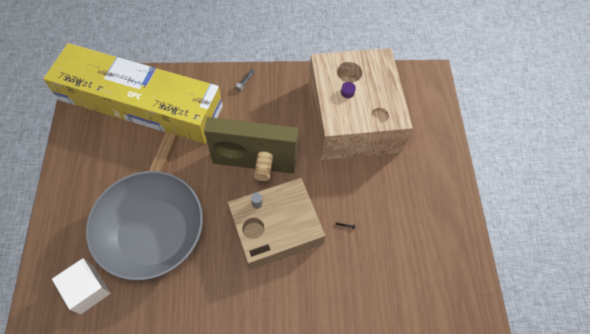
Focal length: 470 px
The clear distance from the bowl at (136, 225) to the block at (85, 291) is 0.5 in.
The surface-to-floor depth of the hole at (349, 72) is 1.5 in.
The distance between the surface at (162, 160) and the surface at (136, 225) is 4.1 in.
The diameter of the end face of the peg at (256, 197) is 0.6 in.
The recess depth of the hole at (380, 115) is 0.4 in.
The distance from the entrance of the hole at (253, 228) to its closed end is 0.8 in.
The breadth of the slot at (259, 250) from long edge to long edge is 0.4 in.
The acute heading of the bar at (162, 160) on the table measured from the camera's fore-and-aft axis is 11°.
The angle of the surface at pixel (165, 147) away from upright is 89°.
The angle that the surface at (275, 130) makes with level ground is 0°.
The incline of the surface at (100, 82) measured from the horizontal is 0°.
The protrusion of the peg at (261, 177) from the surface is 1.4 in.
